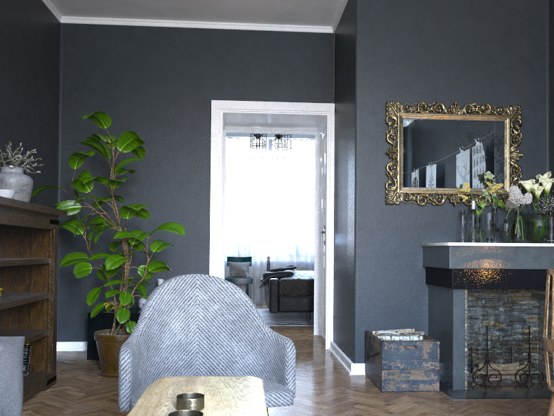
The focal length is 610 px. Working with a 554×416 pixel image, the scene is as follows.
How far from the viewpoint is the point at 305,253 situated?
33.2 ft

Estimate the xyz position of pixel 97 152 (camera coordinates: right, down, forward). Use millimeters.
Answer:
(-1626, -497, 5583)

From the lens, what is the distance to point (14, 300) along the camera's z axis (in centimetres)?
350

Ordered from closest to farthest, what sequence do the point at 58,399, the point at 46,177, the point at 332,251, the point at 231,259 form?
1. the point at 58,399
2. the point at 46,177
3. the point at 332,251
4. the point at 231,259

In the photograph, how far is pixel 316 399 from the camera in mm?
3660

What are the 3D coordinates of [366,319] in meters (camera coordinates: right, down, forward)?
(0.66, 0.83, 4.47)

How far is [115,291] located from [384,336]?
1.92 metres

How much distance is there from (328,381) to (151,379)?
83.8 inches

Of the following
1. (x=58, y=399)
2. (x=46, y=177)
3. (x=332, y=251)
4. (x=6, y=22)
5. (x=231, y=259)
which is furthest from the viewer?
(x=231, y=259)

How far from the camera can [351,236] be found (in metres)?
4.65

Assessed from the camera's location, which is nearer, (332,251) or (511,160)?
(511,160)

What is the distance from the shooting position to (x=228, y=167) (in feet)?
33.4

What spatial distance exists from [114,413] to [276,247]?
6.84 m

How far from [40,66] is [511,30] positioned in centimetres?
376

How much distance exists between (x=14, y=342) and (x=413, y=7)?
148 inches

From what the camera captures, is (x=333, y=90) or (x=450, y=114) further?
(x=333, y=90)

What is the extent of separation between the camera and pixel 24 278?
411 cm

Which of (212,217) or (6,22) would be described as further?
(212,217)

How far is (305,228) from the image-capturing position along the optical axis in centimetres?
1014

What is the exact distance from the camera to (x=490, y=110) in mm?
4582

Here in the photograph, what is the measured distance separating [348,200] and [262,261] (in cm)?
542

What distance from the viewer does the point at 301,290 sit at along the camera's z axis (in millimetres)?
7414

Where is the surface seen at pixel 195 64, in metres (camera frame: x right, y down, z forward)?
(-0.75, -1.31, 5.68)
